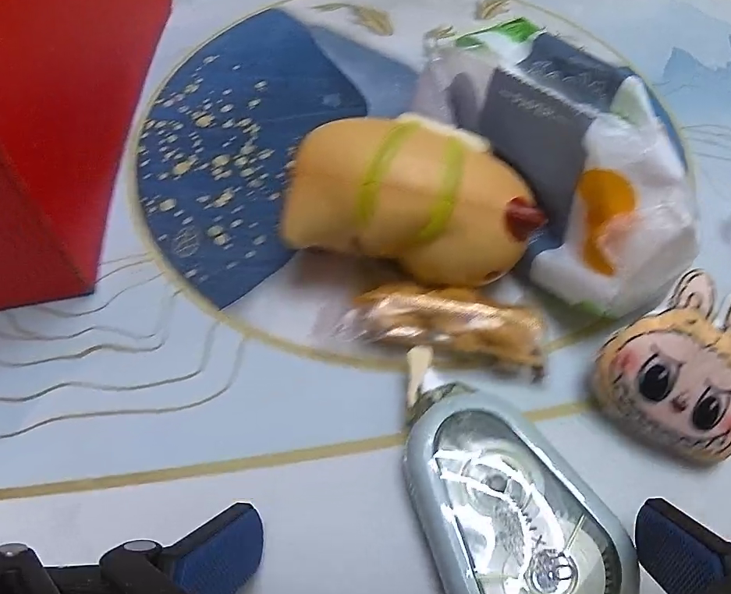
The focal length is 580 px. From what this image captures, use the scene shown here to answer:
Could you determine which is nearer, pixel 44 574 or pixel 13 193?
pixel 44 574

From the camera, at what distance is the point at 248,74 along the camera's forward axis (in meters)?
0.26

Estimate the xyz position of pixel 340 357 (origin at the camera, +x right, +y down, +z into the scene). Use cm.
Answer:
(-0.8, 1.8, 17.9)

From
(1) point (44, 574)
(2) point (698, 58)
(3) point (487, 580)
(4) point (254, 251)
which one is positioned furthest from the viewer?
(2) point (698, 58)

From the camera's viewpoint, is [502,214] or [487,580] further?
[502,214]

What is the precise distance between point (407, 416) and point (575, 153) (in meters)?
0.09

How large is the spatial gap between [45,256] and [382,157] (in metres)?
0.11

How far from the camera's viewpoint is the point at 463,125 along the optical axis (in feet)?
0.66

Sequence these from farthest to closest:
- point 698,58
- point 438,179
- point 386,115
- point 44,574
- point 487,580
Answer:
point 698,58
point 386,115
point 438,179
point 487,580
point 44,574

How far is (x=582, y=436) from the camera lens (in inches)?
6.38

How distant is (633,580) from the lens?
0.421 ft

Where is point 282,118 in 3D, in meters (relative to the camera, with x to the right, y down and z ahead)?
(-0.037, -0.076, 0.240)

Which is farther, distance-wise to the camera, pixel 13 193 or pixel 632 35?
pixel 632 35

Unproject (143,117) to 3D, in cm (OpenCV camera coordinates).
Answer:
(-10.3, -8.4, 24.7)

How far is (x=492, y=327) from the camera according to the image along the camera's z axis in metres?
0.17

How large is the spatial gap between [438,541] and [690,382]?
83mm

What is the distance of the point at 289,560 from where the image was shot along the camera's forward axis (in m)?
0.15

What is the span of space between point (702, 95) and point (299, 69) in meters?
0.20

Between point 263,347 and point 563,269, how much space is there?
0.10m

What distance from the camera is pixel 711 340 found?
0.483 feet

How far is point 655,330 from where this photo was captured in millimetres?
152

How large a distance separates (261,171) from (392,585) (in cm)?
15.7

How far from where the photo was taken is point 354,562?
145 mm
